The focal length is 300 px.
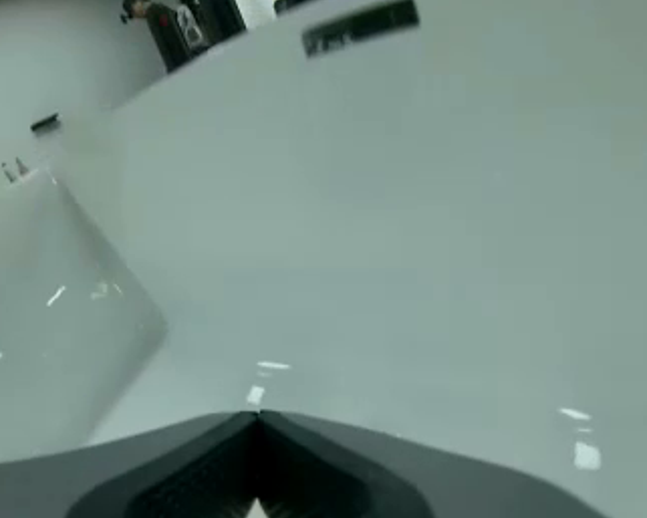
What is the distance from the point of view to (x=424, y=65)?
22.4cm

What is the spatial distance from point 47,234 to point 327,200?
22.81 inches

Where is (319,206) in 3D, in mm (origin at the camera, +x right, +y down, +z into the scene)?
(-4, -56, 328)

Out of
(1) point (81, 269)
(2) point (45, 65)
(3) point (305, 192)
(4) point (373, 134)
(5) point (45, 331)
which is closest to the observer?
(4) point (373, 134)

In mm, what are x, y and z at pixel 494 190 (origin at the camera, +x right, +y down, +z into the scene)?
(147, -57, 252)

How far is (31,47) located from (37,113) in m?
0.681

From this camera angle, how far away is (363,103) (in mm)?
257

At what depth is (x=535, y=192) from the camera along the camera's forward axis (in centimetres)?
23.7

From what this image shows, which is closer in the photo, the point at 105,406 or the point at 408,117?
the point at 408,117

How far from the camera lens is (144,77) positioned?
2.746 m

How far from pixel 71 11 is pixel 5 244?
11.202 feet

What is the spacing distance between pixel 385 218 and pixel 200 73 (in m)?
0.256

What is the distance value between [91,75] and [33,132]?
0.872 metres

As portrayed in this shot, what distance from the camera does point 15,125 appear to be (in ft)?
5.416

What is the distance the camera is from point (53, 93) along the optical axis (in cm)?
190.8

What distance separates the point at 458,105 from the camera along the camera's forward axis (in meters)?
0.230

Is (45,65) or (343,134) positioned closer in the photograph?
(343,134)

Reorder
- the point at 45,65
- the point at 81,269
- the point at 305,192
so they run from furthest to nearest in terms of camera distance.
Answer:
the point at 45,65
the point at 81,269
the point at 305,192

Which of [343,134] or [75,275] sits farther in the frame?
[75,275]

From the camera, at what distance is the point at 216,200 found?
377 millimetres

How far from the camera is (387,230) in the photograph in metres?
0.311

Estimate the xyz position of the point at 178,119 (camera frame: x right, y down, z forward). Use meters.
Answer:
(-0.174, -0.177, 0.332)

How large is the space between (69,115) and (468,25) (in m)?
3.310
